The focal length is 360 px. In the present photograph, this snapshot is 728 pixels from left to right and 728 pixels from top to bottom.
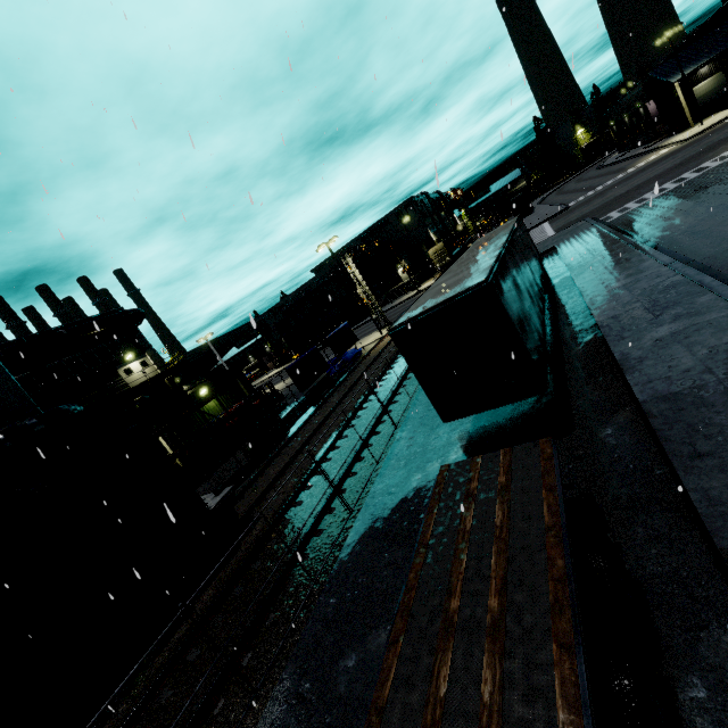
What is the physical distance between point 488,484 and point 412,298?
47.2 m

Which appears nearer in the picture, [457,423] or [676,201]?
[457,423]

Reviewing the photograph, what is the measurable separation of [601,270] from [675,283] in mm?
5201

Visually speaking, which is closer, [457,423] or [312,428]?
[457,423]

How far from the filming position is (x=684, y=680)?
385 centimetres

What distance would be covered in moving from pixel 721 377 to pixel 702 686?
5155mm

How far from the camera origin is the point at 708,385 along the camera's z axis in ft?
21.7

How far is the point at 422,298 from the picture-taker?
10.9 metres

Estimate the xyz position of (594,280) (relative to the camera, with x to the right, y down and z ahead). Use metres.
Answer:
(9.44, -3.43, 14.92)

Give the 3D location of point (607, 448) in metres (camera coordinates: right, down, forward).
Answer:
(4.86, 1.69, 7.25)

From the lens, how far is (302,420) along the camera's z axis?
2286 centimetres

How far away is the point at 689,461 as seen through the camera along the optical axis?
216 inches

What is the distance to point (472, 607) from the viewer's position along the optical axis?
408 cm

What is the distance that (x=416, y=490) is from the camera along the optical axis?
9.53m

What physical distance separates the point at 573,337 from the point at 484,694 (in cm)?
1172

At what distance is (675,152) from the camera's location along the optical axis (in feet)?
112

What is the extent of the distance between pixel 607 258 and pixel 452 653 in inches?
707

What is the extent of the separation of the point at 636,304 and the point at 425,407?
749 cm

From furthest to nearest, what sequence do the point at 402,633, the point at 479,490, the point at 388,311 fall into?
the point at 388,311 > the point at 479,490 > the point at 402,633

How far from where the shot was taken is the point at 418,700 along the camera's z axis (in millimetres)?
3559

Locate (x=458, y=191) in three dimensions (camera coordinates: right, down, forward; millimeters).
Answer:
(11595, -21038, 44438)

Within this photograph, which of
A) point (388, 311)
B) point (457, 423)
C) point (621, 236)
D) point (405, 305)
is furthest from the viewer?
point (388, 311)
